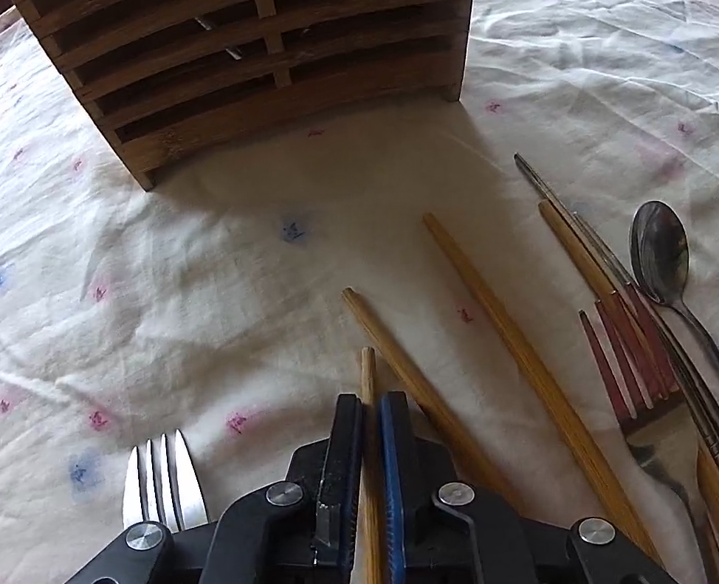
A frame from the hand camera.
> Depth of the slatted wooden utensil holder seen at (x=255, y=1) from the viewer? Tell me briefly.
About 11.8 cm from the camera.
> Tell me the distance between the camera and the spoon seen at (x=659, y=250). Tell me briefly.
Roughly 12.7 cm.
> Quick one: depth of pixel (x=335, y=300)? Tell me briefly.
Around 14.1 cm.
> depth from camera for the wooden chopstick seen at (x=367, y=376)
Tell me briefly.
Maybe 12.9 cm.
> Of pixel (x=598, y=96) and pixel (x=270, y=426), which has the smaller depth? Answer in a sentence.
That would be pixel (x=270, y=426).
